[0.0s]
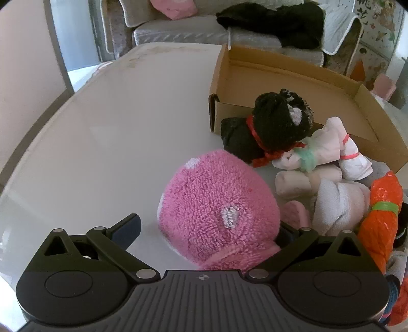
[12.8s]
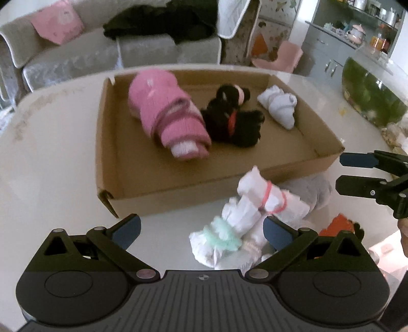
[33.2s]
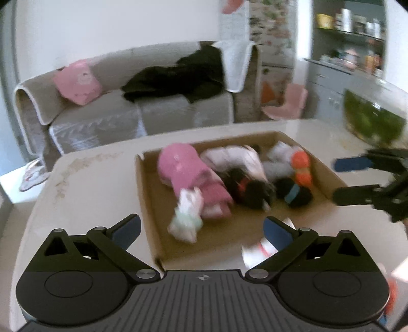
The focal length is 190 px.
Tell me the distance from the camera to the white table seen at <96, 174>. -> ~38.1 cm
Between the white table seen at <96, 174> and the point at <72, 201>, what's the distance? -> ~9.0 cm
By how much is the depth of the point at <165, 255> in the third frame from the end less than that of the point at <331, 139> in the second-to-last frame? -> 11.0 cm
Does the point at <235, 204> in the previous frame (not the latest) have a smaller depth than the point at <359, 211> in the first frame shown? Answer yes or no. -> No
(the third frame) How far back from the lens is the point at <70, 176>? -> ~37.4 cm
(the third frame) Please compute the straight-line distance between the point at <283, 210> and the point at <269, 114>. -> ~120.1 cm
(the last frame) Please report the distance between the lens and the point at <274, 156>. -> ~37.9 cm
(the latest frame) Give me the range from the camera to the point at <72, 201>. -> ~31.3 cm
